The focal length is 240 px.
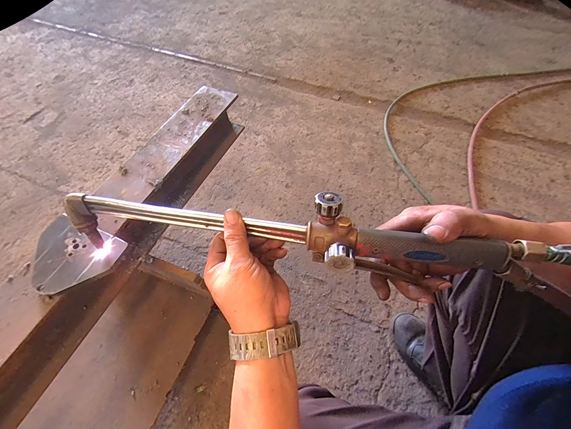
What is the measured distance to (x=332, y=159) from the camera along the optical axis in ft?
3.256

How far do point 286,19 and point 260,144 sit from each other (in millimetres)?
1099

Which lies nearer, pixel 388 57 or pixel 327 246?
pixel 327 246

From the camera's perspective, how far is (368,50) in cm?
141.3

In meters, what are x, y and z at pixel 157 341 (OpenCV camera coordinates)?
(-0.284, 0.280, 0.539)

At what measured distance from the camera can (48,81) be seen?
1.232m

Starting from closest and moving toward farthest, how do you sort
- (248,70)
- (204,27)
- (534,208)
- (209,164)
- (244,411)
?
(244,411) → (209,164) → (534,208) → (248,70) → (204,27)

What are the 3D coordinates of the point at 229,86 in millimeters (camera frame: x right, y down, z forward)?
(-284, -645, 1227)

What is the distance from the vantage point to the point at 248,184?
93.9cm

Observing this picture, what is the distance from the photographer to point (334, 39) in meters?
1.417

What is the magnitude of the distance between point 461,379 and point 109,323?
0.707m

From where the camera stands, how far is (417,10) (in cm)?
144.5

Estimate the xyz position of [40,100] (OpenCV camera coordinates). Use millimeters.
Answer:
(-1176, -544, 1168)

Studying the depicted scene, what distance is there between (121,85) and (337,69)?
1128mm

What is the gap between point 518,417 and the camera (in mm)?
261

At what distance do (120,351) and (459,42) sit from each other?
5.796 ft

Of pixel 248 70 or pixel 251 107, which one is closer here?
pixel 251 107

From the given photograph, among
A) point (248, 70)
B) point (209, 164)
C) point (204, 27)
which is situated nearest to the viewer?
point (209, 164)

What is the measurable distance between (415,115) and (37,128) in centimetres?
165.9

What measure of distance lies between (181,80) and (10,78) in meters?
0.859

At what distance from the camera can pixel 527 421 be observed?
0.254 metres

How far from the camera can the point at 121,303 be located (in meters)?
0.577
